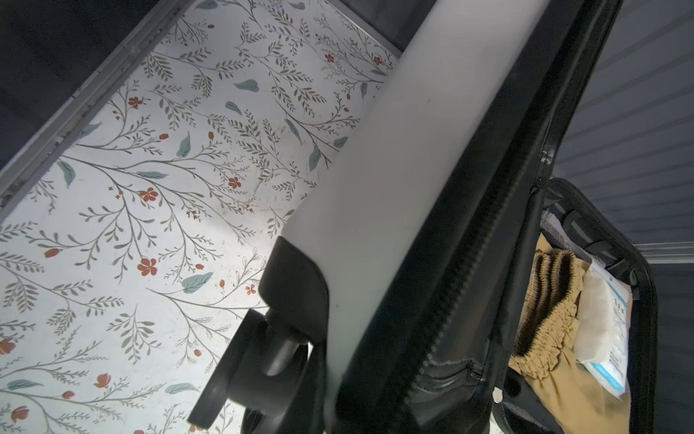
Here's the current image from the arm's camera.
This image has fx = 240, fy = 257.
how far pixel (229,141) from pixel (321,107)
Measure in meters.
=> 0.14 meters
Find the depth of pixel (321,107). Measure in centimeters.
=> 38 centimeters
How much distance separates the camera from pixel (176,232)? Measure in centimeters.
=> 28 centimeters
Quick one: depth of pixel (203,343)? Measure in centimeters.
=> 27 centimeters
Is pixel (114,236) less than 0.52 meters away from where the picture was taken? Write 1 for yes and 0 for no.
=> 1
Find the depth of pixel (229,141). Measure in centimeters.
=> 32 centimeters
